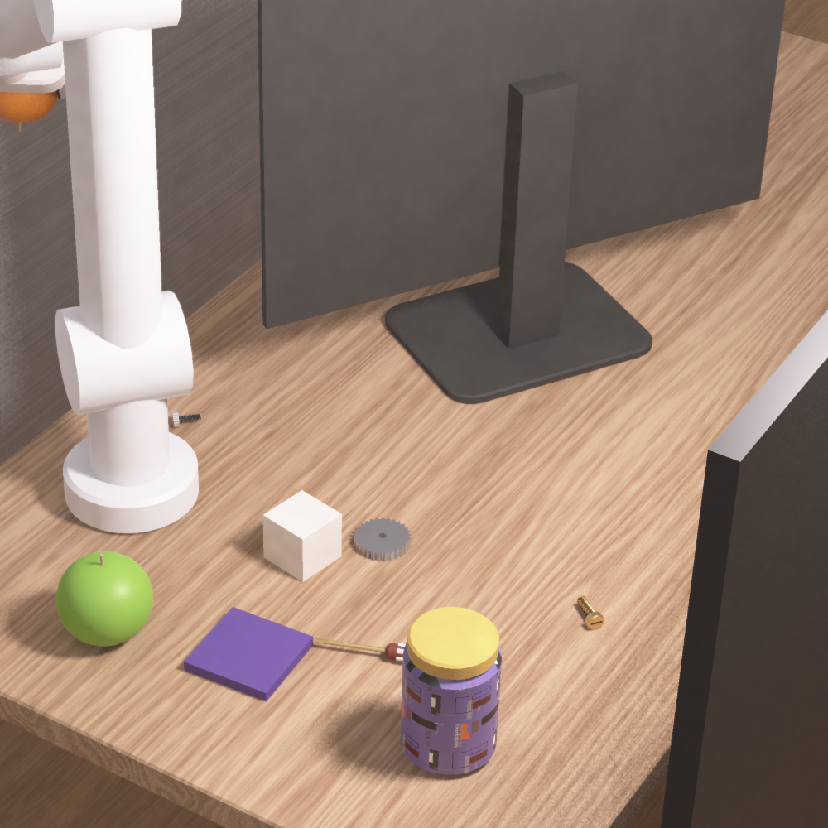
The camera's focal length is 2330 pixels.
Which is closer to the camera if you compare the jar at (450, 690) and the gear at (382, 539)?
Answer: jar
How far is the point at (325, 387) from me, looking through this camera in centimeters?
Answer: 216
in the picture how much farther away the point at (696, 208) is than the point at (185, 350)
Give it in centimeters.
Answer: 35
